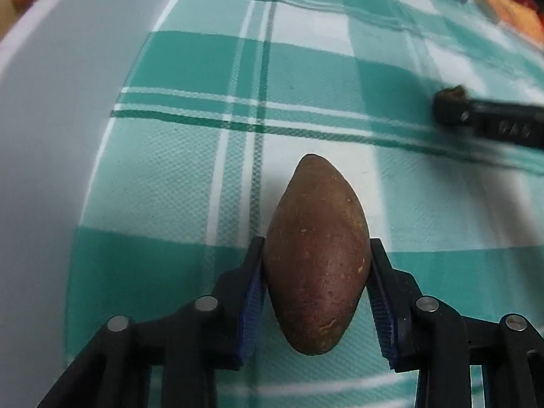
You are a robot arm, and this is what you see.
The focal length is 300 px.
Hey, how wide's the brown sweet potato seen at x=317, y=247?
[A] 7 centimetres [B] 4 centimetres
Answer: B
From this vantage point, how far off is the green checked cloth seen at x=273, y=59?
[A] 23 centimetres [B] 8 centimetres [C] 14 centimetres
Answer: A
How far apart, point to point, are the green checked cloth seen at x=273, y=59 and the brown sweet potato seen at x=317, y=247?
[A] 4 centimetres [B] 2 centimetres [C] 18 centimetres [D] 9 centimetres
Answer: C
